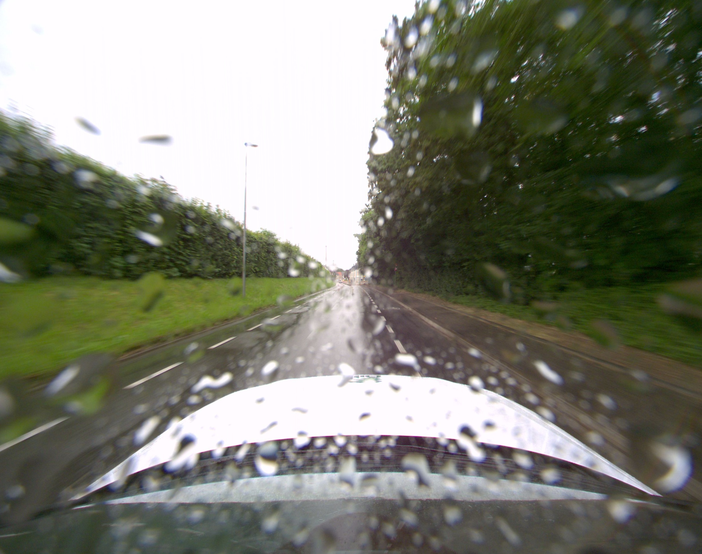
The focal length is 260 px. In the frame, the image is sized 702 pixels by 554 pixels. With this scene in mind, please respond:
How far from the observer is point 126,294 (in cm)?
761

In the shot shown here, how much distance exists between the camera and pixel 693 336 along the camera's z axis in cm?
368

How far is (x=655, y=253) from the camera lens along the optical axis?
4899mm

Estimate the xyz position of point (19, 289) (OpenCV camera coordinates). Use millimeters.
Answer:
(-7147, 295, 5586)

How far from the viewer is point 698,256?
12.5 feet

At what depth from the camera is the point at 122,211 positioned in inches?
348

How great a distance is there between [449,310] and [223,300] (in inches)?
373

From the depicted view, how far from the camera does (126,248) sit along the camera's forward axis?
905 centimetres

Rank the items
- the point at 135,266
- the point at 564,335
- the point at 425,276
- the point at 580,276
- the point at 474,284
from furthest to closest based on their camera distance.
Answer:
1. the point at 425,276
2. the point at 474,284
3. the point at 135,266
4. the point at 580,276
5. the point at 564,335

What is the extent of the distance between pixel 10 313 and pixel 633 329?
11.4 meters

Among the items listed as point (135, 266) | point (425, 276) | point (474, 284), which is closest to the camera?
point (135, 266)

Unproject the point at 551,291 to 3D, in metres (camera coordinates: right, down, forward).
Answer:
(5.18, 0.43, 6.96)

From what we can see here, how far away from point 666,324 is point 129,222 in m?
13.6

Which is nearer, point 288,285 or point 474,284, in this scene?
point 474,284

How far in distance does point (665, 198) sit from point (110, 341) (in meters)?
9.86

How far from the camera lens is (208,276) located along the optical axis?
1400 cm

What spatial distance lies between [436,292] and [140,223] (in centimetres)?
1496

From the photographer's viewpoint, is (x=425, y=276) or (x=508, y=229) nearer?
(x=508, y=229)

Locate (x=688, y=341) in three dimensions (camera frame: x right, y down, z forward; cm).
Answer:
(470, 92, 371)

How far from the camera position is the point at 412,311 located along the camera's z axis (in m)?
11.2

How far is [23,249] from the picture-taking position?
626 centimetres

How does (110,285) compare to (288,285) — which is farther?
(288,285)

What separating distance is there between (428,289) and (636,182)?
44.6ft
